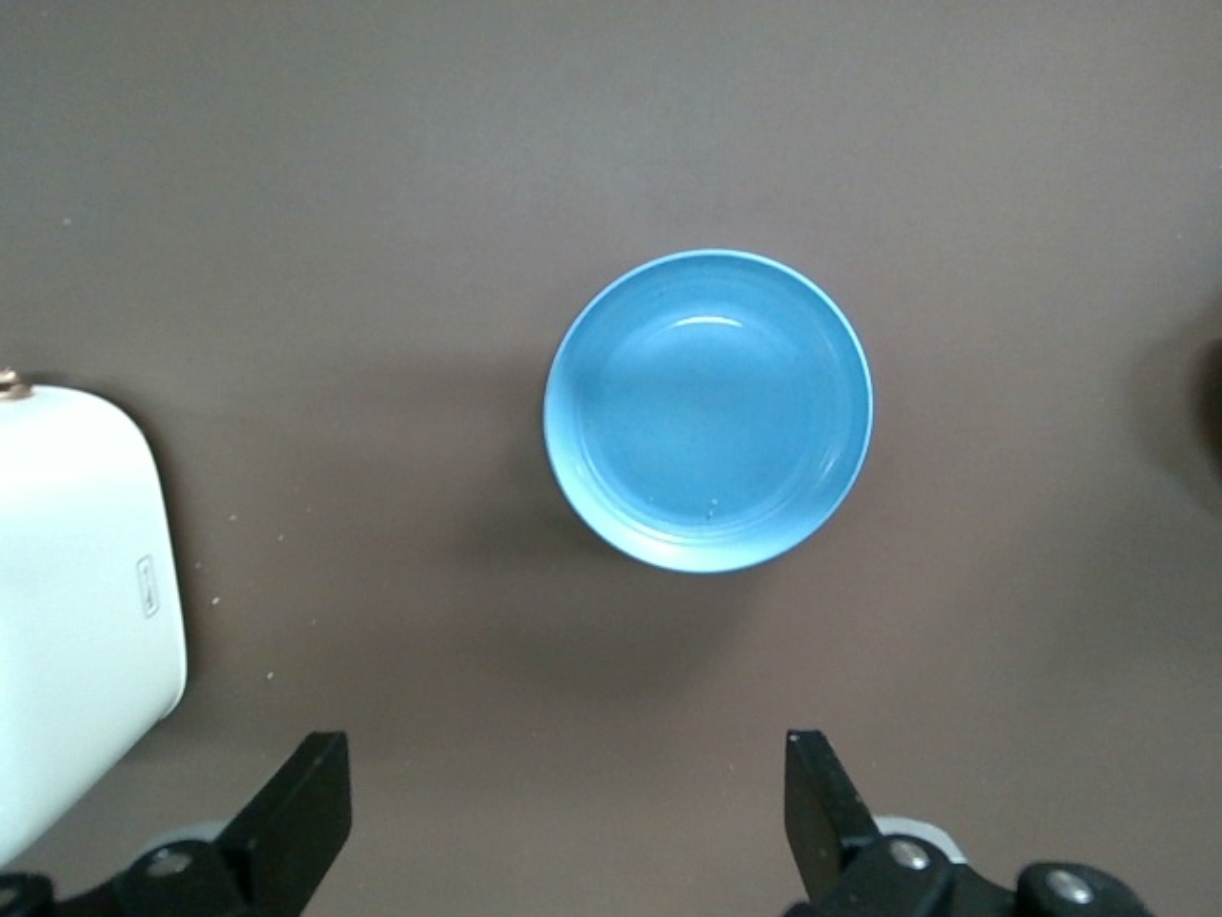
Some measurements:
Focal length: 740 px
Compared to 30 centimetres, is the blue plate at pixel (x=711, y=396) wider? Reply YES or NO.

NO

